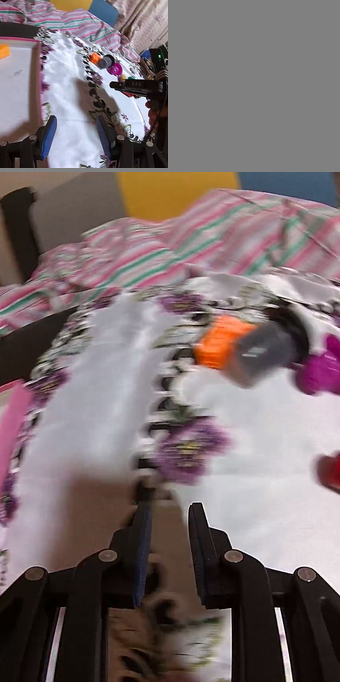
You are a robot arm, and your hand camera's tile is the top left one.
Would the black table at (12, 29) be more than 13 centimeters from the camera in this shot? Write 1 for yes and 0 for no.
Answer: 1
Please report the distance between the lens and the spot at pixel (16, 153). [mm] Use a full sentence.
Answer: Looking through the camera, the spot at pixel (16, 153) is about 54 millimeters away.
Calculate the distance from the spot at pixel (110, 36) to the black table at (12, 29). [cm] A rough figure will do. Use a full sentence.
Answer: The vector from the spot at pixel (110, 36) to the black table at (12, 29) has a length of 65 centimeters.
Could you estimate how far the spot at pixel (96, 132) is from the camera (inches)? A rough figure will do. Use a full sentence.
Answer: From the viewpoint of this photo, the spot at pixel (96, 132) is 8 inches away.
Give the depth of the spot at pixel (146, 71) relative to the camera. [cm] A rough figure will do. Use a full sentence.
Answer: Relative to the camera, the spot at pixel (146, 71) sits at a depth of 190 centimeters.
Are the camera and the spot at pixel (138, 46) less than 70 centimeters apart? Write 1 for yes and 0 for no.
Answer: 0
